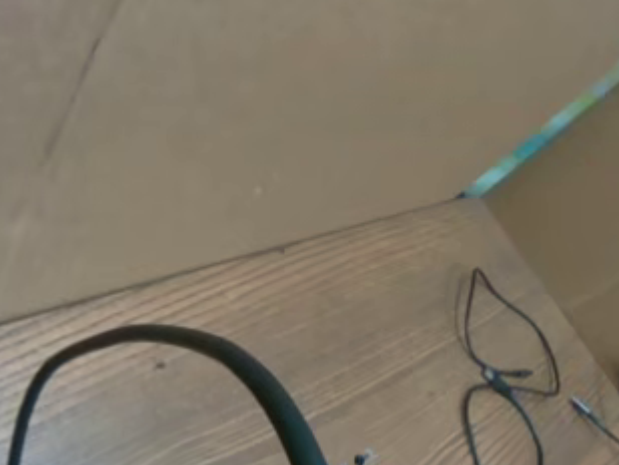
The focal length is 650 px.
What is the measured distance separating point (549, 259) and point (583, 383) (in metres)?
0.187

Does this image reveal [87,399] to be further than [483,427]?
No

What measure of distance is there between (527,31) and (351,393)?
0.356 m

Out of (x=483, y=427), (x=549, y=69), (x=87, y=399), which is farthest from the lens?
(x=483, y=427)

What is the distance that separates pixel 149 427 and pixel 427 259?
1.453 ft

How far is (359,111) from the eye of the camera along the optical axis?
0.504 m

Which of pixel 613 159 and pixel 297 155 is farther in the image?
pixel 613 159

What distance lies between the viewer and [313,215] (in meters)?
0.656

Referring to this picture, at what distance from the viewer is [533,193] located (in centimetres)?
93.7

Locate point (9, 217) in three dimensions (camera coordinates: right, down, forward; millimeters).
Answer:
(-165, -8, 372)

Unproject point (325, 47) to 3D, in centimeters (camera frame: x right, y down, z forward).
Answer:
(1.1, -11.2, 40.1)

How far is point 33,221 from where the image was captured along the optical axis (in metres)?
0.388

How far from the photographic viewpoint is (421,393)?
0.664 metres

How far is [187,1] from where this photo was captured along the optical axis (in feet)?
1.004

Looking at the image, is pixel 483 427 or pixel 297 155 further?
pixel 483 427

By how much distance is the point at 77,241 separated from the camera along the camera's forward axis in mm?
438

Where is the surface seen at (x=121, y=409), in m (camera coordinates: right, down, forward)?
(-0.137, 0.130, 0.478)

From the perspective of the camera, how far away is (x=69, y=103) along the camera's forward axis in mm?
320

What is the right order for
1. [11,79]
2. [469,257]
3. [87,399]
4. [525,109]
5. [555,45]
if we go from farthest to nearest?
1. [469,257]
2. [525,109]
3. [555,45]
4. [87,399]
5. [11,79]

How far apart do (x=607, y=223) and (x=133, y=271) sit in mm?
650

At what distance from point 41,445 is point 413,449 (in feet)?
1.109

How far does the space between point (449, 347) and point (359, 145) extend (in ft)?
0.969

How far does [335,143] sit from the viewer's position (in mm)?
529
